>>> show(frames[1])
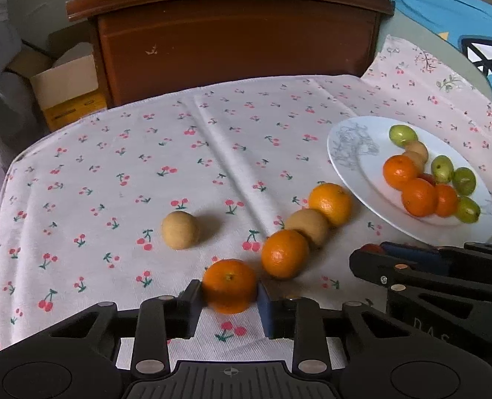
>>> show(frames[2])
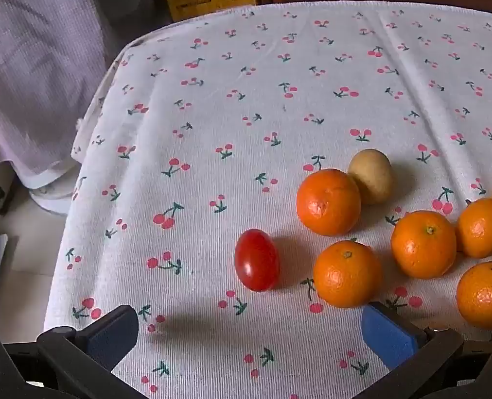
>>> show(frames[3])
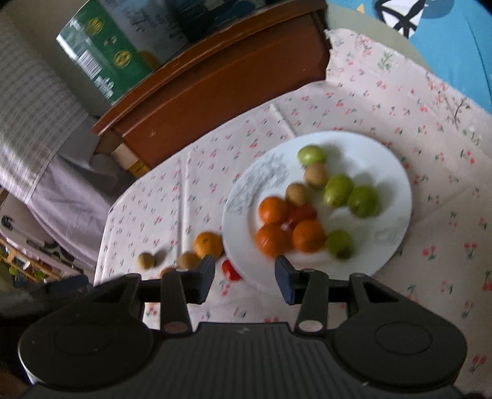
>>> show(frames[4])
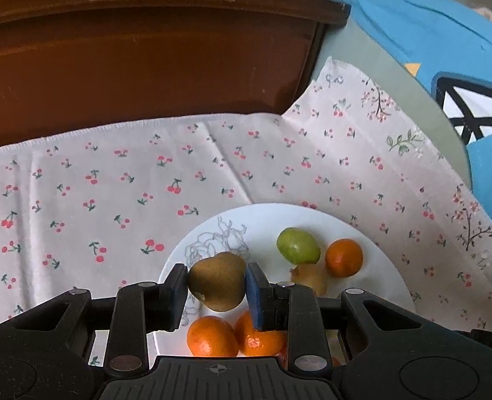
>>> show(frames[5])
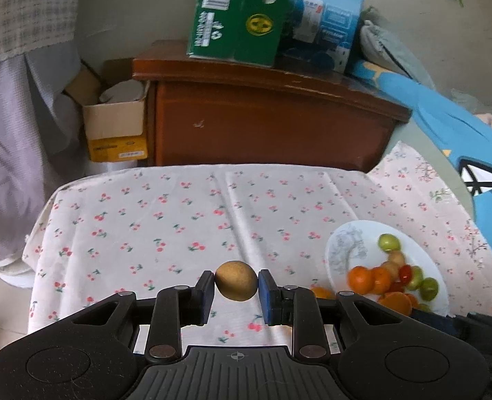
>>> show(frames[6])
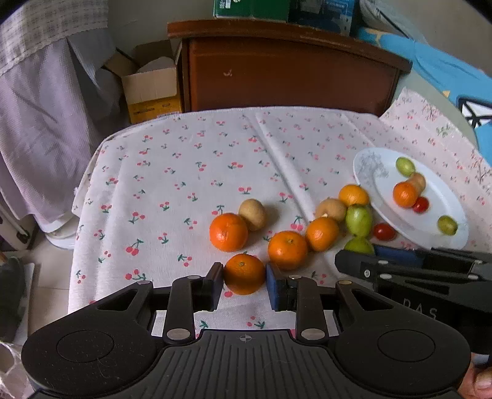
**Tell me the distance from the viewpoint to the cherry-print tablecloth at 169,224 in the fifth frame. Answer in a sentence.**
The z-distance from the camera to the cherry-print tablecloth at 169,224 in the fifth frame is 29.9 cm.

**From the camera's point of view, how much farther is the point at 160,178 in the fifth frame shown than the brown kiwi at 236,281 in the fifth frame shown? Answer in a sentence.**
The distance from the camera to the point at 160,178 in the fifth frame shown exceeds that to the brown kiwi at 236,281 in the fifth frame shown by 21.9 cm.

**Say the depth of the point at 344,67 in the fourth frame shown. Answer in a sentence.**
The point at 344,67 in the fourth frame shown is at a depth of 34.0 cm.

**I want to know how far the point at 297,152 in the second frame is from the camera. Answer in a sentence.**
The point at 297,152 in the second frame has a depth from the camera of 21.9 cm.

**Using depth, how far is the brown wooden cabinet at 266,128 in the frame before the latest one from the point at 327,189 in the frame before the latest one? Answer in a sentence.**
Taking depth into account, the brown wooden cabinet at 266,128 in the frame before the latest one and the point at 327,189 in the frame before the latest one are 14.7 cm apart.

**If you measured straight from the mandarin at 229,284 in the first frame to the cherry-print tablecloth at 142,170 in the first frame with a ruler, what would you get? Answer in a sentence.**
The distance separating the mandarin at 229,284 in the first frame and the cherry-print tablecloth at 142,170 in the first frame is roughly 15.7 cm.

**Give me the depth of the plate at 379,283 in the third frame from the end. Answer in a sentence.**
The distance between the lens and the plate at 379,283 in the third frame from the end is 24.6 cm.

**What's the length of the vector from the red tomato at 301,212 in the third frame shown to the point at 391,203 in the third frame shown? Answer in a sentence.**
The direct distance between the red tomato at 301,212 in the third frame shown and the point at 391,203 in the third frame shown works out to 8.8 cm.

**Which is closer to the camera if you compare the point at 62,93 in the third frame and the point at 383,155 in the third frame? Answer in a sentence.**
Depth-wise, of the point at 62,93 in the third frame and the point at 383,155 in the third frame, the nearer is the point at 383,155 in the third frame.

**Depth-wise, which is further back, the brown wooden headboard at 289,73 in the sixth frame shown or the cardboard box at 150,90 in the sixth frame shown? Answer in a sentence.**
Comparing how far the brown wooden headboard at 289,73 in the sixth frame shown and the cardboard box at 150,90 in the sixth frame shown are from the camera, the farther is the cardboard box.

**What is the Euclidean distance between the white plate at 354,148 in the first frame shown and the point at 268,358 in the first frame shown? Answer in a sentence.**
The estimated distance from the point at 268,358 in the first frame shown to the white plate at 354,148 in the first frame shown is 21.8 cm.

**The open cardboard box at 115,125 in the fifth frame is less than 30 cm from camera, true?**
No.

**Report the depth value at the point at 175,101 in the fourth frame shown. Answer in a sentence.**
The photo places the point at 175,101 in the fourth frame shown at a depth of 33.6 cm.

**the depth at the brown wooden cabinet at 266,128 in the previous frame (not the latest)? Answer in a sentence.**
Seen from the camera, the brown wooden cabinet at 266,128 in the previous frame (not the latest) lies at a depth of 39.5 cm.

